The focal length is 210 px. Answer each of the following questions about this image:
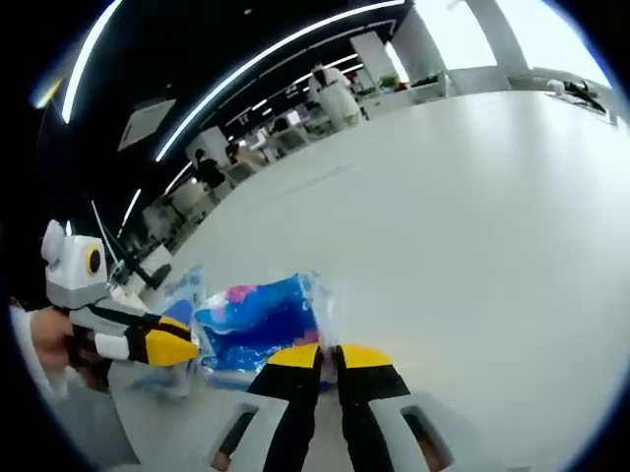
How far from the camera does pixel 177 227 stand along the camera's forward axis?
432.0cm

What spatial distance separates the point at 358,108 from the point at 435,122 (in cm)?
230.6

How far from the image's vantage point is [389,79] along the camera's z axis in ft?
8.020

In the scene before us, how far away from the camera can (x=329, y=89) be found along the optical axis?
199.2 centimetres

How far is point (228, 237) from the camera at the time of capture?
0.423m

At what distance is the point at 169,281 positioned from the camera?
0.448 metres

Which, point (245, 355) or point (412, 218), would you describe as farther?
point (412, 218)

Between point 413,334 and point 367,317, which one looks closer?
point 413,334

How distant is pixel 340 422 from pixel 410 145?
0.413 m

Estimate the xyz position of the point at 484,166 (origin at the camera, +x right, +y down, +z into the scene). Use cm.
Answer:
(19.4, -9.6, 18.5)

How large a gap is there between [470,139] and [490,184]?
16.4 centimetres

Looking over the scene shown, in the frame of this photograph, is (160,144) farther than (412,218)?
Yes

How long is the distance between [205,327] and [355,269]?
14.5 centimetres

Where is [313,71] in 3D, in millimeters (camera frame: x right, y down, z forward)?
(-143, -2135, 1886)

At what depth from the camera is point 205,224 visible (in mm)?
746

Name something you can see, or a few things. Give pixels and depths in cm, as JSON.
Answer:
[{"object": "blue floral packet", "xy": [261, 320], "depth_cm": 13.8}]

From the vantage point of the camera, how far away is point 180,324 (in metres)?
0.156

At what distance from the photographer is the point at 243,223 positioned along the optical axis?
43.9cm
